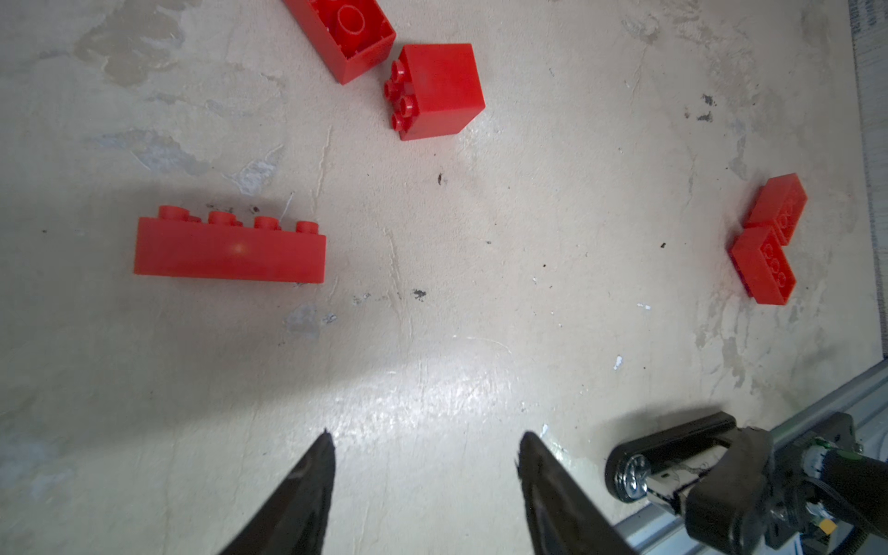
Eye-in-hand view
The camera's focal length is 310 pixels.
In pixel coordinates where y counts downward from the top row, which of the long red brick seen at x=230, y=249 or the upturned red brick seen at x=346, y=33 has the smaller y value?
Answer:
The upturned red brick
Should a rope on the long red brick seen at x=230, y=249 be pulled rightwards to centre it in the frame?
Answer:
Yes
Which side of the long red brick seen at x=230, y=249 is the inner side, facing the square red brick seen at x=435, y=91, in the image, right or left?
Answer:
Right
